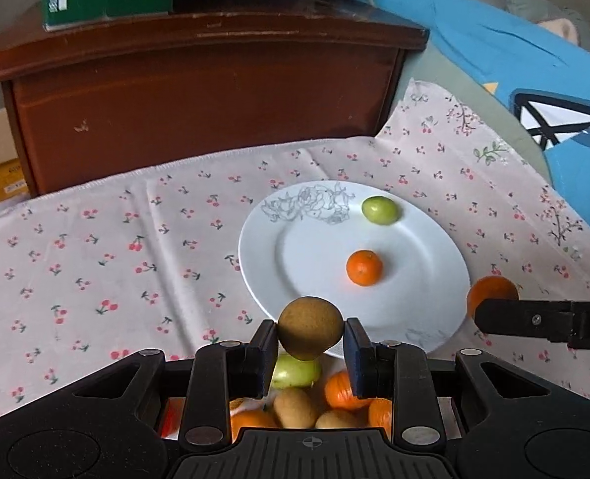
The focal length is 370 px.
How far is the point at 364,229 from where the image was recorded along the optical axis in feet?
1.157

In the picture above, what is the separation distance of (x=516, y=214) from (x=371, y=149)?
20.2 cm

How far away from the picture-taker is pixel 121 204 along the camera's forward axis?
332 mm

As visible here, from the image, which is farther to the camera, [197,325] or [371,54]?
[371,54]

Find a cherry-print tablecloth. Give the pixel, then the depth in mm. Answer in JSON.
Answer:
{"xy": [80, 273], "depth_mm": 271}

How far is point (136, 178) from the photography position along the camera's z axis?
35.8 cm

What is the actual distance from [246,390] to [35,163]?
0.330m

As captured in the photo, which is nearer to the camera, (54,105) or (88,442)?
(88,442)

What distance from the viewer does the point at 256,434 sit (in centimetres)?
6.0

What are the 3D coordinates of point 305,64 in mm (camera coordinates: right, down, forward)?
(10, -190, 371)

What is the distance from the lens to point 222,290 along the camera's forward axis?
284 mm

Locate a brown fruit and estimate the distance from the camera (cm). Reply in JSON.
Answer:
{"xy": [309, 326], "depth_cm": 14.8}

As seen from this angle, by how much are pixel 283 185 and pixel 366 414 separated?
0.252 metres

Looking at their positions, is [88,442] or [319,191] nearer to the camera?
[88,442]

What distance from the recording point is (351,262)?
0.966 feet

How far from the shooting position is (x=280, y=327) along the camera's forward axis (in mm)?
151

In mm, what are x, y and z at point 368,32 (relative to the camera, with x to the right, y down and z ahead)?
(79, -229, 357)

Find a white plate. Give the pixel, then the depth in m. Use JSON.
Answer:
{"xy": [412, 303], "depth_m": 0.295}

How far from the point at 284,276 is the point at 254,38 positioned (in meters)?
0.220

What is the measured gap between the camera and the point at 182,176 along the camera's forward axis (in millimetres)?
372
